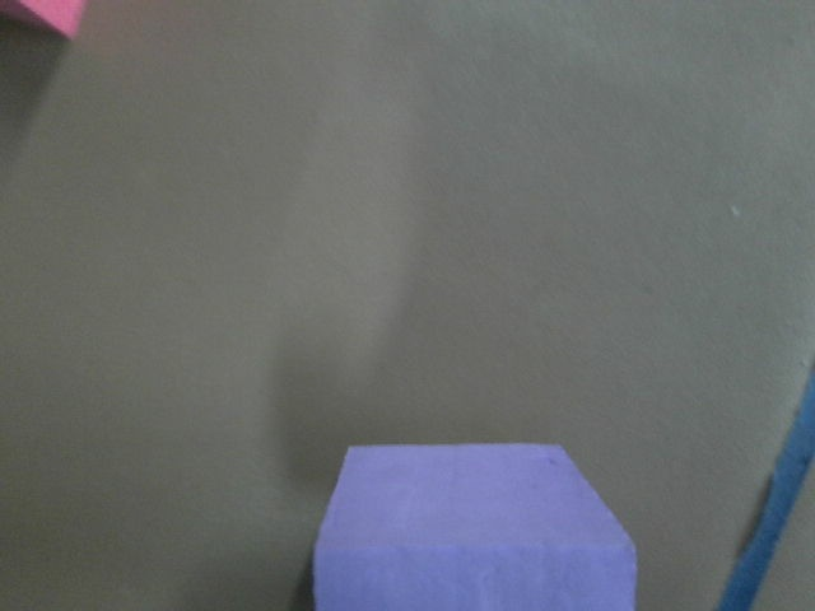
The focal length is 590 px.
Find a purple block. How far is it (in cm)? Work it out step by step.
Position in the image: (488, 527)
Opposite edges: (321, 527), (622, 527)
Size in the image = 622 - 321 = 301 px
True size ≈ 5.8 cm
Distance from the camera = focal length * true size / size in the image = 590 * 5.8 / 301 = 11.4 cm
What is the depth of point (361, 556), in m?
0.107
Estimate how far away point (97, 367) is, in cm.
18.8
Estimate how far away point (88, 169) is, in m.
0.187
